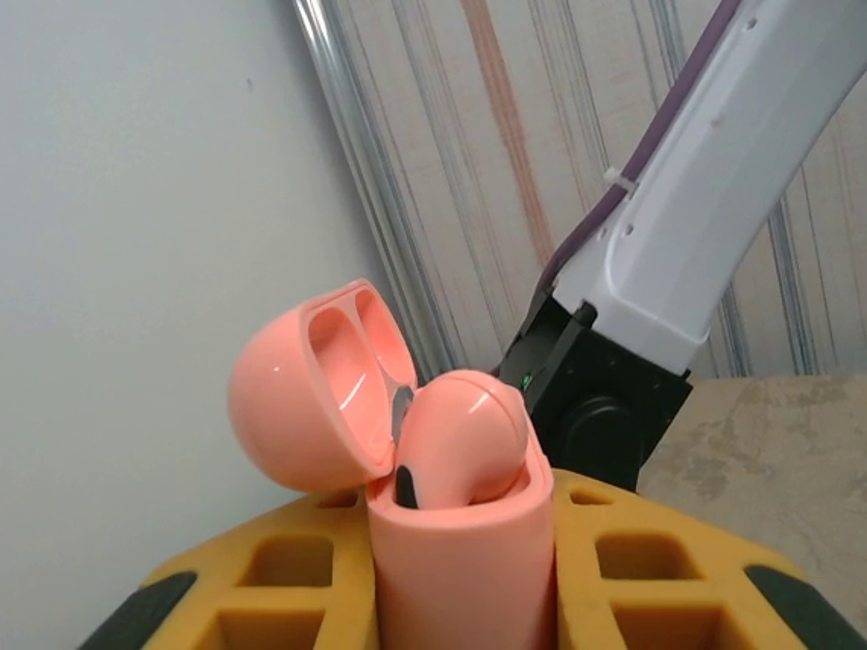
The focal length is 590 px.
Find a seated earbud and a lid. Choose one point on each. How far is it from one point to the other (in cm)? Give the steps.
Seated earbud: pixel (460, 448), depth ≈ 6.5 cm
Lid: pixel (316, 383), depth ≈ 5.9 cm
Offset in the image plane ≈ 1.7 cm
Depth offset = 6.5 − 5.9 = 0.6 cm
Straight-line distance = √(offset in the image plane² + depth offset²) = √(1.7² + 0.6²) = 1.8 cm
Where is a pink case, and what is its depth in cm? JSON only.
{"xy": [463, 574], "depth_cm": 5.8}
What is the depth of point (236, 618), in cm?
5.7
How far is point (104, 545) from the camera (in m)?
0.63
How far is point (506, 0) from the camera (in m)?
0.75
